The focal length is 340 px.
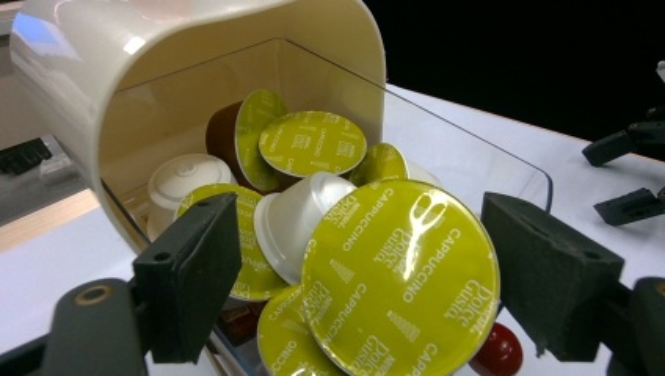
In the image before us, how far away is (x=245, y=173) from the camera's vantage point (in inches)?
6.35

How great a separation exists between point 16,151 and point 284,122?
216.8cm

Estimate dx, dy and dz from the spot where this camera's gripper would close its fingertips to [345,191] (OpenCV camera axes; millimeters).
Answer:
(-4, -6, 21)

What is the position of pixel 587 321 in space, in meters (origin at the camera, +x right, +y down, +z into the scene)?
(0.050, 0.026, 0.066)

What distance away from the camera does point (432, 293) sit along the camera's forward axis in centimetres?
8.6

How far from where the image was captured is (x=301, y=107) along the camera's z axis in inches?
8.08

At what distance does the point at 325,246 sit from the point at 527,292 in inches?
1.96

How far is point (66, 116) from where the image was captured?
0.103 meters

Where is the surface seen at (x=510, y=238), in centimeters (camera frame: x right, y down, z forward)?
(4.4, 1.3, 8.4)

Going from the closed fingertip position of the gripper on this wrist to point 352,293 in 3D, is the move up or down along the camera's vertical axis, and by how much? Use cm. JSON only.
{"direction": "down", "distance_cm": 2.1}

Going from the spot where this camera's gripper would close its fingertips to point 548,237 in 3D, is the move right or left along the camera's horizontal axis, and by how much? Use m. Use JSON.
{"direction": "right", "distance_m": 0.037}

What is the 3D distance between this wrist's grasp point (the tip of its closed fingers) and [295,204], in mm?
30

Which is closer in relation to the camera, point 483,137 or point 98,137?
point 98,137

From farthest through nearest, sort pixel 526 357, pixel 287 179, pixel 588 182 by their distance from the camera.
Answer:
pixel 588 182
pixel 526 357
pixel 287 179

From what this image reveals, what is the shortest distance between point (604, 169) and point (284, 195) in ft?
1.249

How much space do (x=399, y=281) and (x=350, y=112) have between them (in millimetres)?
118

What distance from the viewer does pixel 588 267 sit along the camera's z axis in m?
0.063

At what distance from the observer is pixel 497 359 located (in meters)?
0.102

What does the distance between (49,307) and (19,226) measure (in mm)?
180

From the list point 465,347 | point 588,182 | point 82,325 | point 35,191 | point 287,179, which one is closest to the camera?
point 82,325

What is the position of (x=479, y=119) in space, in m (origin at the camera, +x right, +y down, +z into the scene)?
(0.198, -0.093, 0.459)

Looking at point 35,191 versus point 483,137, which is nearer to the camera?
point 483,137

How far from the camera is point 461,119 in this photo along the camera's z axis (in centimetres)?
46.2

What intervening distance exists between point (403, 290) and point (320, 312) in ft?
0.078

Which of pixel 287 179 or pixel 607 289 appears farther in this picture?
pixel 287 179

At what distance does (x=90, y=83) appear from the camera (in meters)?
0.092

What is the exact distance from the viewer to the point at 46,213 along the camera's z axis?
407mm
